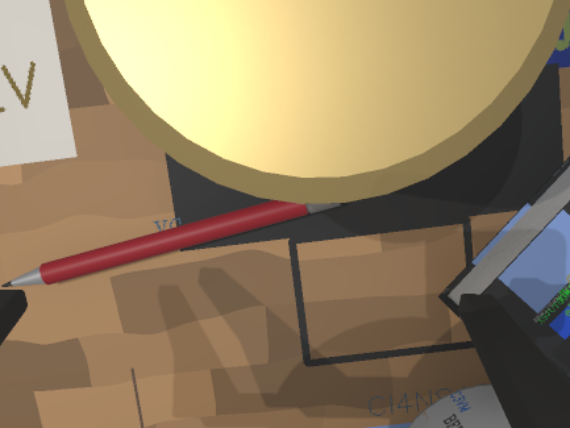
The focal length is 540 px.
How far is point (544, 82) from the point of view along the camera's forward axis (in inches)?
7.10

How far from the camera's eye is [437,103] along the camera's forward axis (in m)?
0.075

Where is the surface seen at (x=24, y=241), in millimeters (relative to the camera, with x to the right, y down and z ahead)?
(-92, 10, 191)

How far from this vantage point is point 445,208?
18.5 cm

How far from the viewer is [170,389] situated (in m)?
0.195

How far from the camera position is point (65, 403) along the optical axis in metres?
0.197

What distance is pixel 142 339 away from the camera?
193 mm

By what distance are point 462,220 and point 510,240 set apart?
1.7 centimetres

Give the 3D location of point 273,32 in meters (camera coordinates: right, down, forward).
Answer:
(-0.002, -0.025, 0.074)

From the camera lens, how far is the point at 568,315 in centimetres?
16.1

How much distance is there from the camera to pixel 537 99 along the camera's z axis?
0.594 ft
